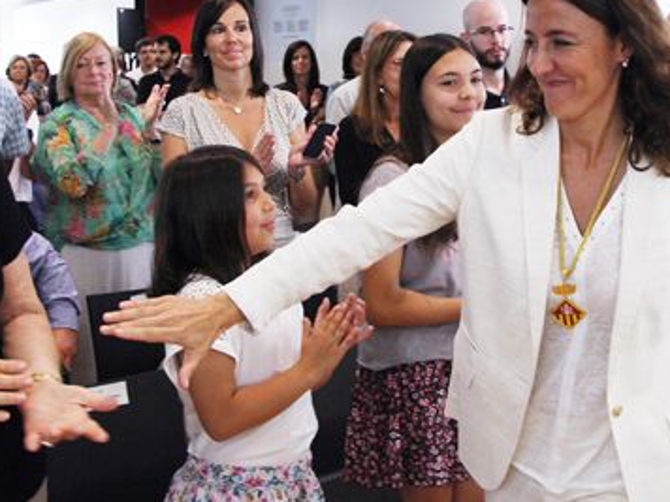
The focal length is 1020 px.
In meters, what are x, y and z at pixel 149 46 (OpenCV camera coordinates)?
(-1.39, -1.55, 7.73)

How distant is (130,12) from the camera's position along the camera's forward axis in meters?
12.5

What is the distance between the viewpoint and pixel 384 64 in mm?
3108

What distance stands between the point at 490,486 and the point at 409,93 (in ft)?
3.59

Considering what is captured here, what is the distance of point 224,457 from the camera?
7.14ft

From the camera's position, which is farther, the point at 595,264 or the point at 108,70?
the point at 108,70

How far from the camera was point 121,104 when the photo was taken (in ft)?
14.5

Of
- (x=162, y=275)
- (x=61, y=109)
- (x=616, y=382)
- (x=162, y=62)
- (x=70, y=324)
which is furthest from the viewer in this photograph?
(x=162, y=62)

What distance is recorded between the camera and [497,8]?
14.1ft

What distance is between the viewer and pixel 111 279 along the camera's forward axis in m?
4.02

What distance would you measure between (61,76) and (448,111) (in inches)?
82.8

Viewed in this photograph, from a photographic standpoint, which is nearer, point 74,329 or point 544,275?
point 544,275

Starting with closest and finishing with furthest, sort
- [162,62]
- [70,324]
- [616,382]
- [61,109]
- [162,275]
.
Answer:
[616,382] → [162,275] → [70,324] → [61,109] → [162,62]

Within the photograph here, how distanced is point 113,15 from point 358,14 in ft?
21.5

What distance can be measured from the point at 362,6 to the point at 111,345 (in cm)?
489

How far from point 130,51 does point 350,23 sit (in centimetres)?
497

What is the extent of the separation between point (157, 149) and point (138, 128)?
181 mm

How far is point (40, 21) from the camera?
1345 cm

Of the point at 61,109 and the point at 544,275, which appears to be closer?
the point at 544,275

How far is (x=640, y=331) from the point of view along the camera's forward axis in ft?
5.58

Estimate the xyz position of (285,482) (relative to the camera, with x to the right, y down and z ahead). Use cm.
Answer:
(-10, 49, 222)

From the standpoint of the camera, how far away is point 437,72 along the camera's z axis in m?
2.53

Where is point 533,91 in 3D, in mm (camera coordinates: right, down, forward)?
(369, -297, 1866)
